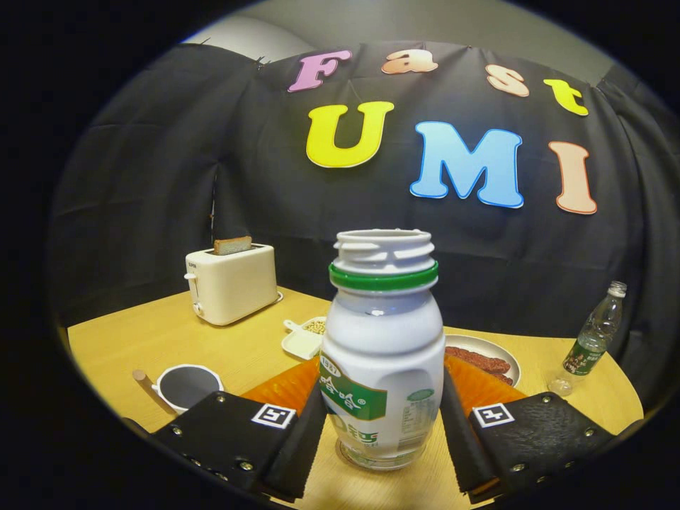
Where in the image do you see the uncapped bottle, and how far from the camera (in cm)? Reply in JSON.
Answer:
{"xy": [383, 353], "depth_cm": 7.6}

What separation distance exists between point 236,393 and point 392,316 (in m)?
0.328

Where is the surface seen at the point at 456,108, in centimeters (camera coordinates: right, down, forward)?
(34.6, -57.4, 55.0)

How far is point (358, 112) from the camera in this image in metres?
0.710

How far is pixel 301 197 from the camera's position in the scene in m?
0.841

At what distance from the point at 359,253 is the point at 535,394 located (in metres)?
0.410

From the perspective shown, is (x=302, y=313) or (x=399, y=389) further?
(x=302, y=313)

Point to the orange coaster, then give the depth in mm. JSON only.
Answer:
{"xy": [285, 386], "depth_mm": 99}

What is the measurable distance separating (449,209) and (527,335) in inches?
21.13

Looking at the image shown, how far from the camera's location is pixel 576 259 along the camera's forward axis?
1.396 feet

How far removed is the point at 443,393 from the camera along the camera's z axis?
88 mm

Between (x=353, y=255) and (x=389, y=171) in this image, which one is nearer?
(x=353, y=255)

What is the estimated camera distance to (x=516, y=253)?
52.8 cm

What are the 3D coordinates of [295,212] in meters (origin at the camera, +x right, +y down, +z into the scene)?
(-0.174, -0.181, 0.859)

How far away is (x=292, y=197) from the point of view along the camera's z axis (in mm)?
860

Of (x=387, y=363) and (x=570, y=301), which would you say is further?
(x=570, y=301)

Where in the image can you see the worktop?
(142,339)

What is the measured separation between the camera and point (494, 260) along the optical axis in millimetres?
561

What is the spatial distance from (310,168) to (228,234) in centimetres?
56.5

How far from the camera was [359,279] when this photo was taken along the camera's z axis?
0.257 feet
